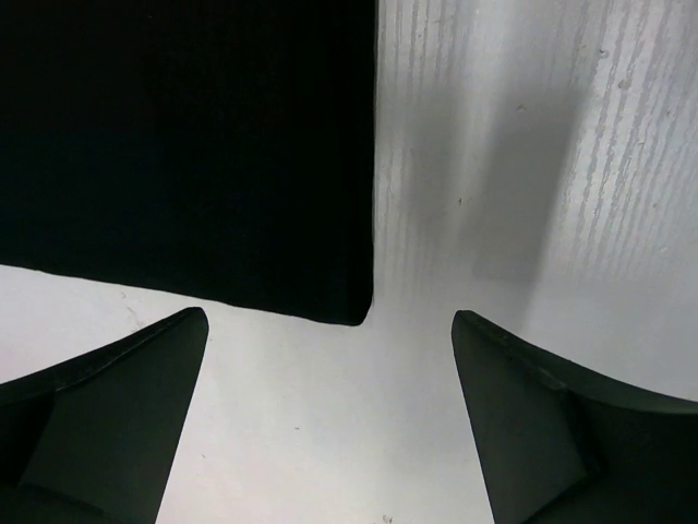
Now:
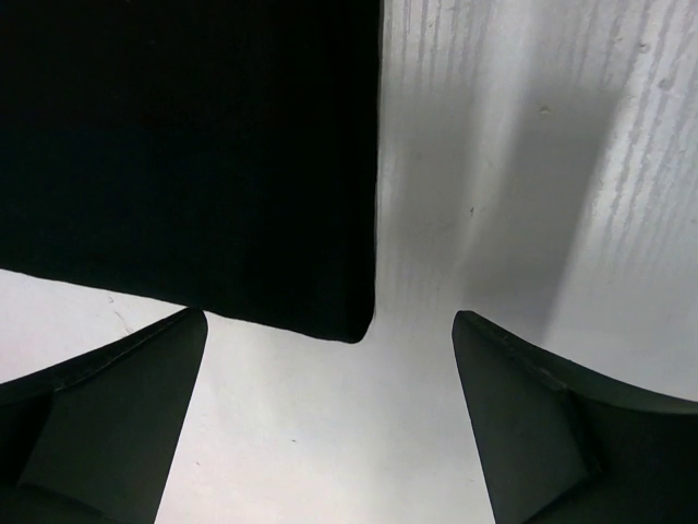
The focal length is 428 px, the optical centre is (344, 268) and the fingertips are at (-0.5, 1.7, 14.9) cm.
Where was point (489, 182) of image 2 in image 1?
[474, 175]
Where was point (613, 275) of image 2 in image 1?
[586, 258]
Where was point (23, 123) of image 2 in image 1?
[46, 127]
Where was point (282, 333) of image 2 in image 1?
[287, 319]
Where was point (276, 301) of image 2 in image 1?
[282, 289]
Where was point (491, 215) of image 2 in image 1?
[476, 205]
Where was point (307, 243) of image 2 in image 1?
[310, 233]
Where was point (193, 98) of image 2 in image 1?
[207, 103]
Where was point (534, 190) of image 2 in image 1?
[514, 181]
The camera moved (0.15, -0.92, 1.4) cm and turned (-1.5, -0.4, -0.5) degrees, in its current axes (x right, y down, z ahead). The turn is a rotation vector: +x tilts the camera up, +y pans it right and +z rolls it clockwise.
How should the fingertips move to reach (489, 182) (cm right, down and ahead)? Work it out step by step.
In image 1: (474, 175)
Lens distortion: small
With the camera's turn undone = (474, 175) rotated by (1.5, 0.4, 0.5) degrees = (479, 164)
Shift in y = 164 - 182 = -18 px
Pixels from centre = 164 - 268 = -104 px
Depth = (focal length · move down - pixels from centre · move ahead) / shift = (428 · (-0.92) - (-104) · 1.4) / (-18) = (-393.76 - (-145.6)) / (-18) = -248.16 / (-18) = 13.8 cm
Right of the camera = (x - centre x) · depth / focal length = (489 - 344) · 13.8 / 428 = 4.7 cm
Down from the camera = (y - centre y) · depth / focal length = (182 - 268) · 13.8 / 428 = -2.8 cm
From the fingertips = (right, down, depth) - fingertips = (4.7, -2.8, 13.8) - (-0.5, 1.7, 14.9) = (5.2, -4.5, -1.1) cm
Would closing now pinch that exact spot? no
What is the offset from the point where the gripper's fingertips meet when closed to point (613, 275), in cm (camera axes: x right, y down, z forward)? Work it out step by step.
In image 1: (586, 258)
Lens distortion: small
With the camera's turn undone = (586, 258) rotated by (1.5, 0.4, 0.5) degrees = (590, 249)
Shift in y = 249 - 275 = -26 px
Pixels from centre = 249 - 268 = -19 px
Depth = (focal length · move down - pixels from centre · move ahead) / shift = (428 · (-0.92) - (-19) · 1.4) / (-26) = (-393.76 - (-26.6)) / (-26) = -367.16 / (-26) = 14.1 cm
Right of the camera = (x - centre x) · depth / focal length = (613 - 344) · 14.1 / 428 = 8.9 cm
Down from the camera = (y - centre y) · depth / focal length = (275 - 268) · 14.1 / 428 = 0.2 cm
From the fingertips = (right, down, depth) - fingertips = (8.9, 0.2, 14.1) - (-0.5, 1.7, 14.9) = (9.4, -1.5, -0.8) cm
Would closing now pinch that exact spot? no
